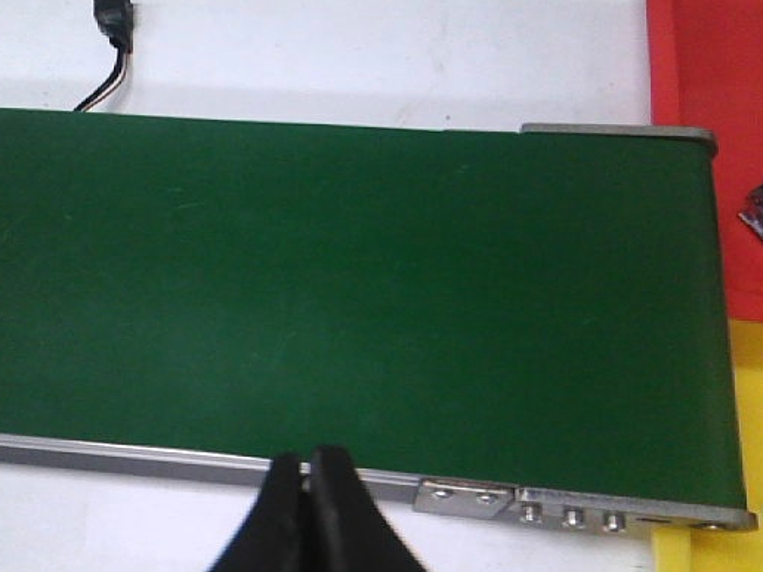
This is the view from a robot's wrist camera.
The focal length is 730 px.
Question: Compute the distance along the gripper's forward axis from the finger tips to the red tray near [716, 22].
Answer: 34.3 cm

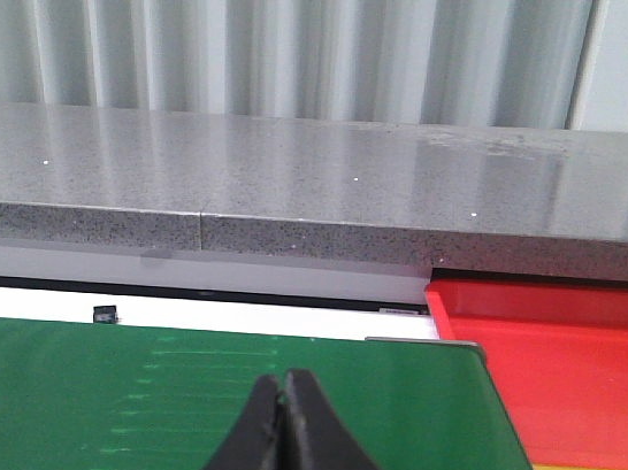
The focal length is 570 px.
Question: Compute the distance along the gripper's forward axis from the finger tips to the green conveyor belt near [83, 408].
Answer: 16.5 cm

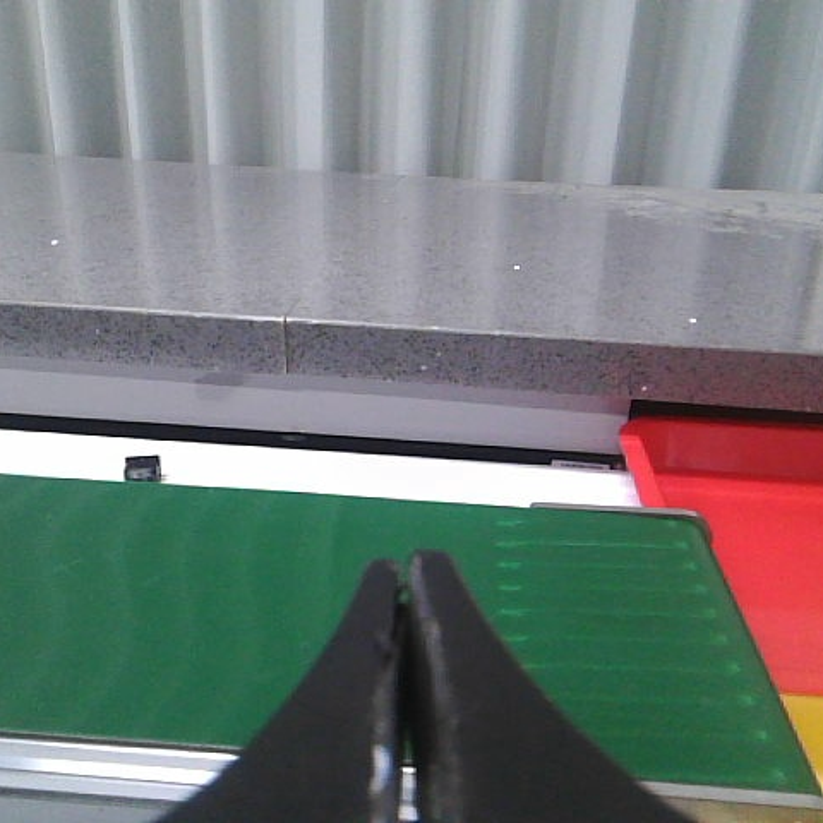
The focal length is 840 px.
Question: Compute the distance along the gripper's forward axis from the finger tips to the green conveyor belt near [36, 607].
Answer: 16.5 cm

